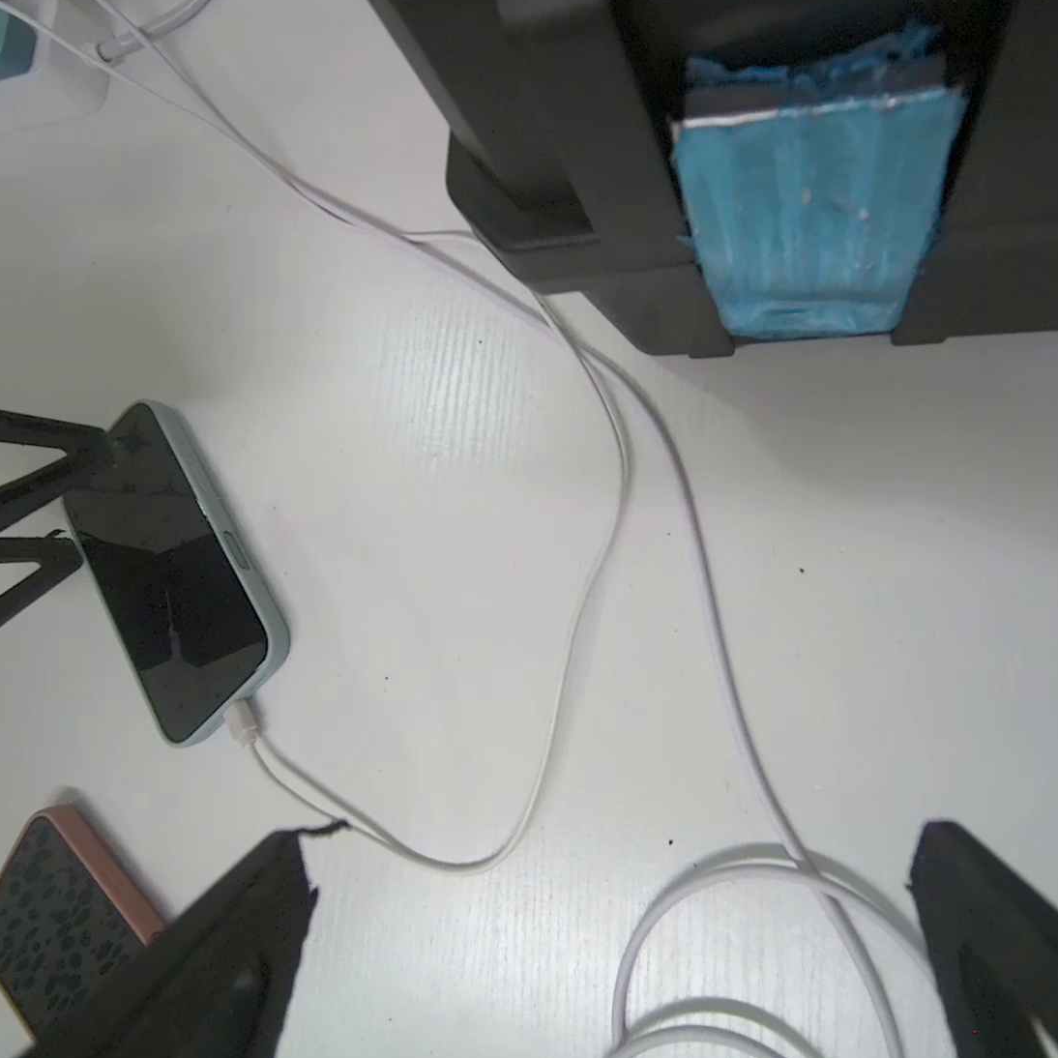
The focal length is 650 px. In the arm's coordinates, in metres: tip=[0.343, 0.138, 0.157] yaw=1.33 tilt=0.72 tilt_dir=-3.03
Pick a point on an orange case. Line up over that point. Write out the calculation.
Orange case: pixel (60, 921)
Spot straight below the gripper: (728, 742)
Gap right in the image ≈ -0.302 m
Gap up in the image ≈ -0.083 m
Image right, in the arm's axes = (cos(yaw), sin(yaw)) = (cos(1.33), sin(1.33)) = (0.238, 0.971)
Image up, in the arm's axes = (-sin(yaw), cos(yaw)) = (-0.971, 0.238)
Move = gap right * image right + gap up * image up = -0.302 * (0.238, 0.971) + (-0.083) * (-0.971, 0.238) = (0.009, -0.313) m
Goal = tip + move = (0.343, 0.138) + (0.009, -0.313) = (0.352, -0.175) m
Length of the move = sqrt(0.009^2 + (-0.313)^2) = 0.313 m
Lined up before the move (within 0.02 m)? 0.313 >= 0.02, so no
